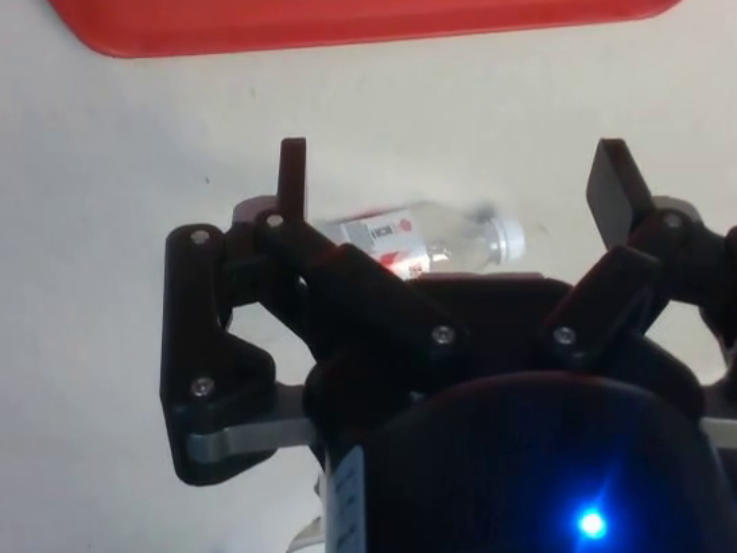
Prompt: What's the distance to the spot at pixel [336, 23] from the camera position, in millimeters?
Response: approximately 459 millimeters

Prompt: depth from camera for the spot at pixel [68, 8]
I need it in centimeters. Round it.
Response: approximately 41 centimeters

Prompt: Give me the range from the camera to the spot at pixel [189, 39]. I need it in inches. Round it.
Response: approximately 18 inches

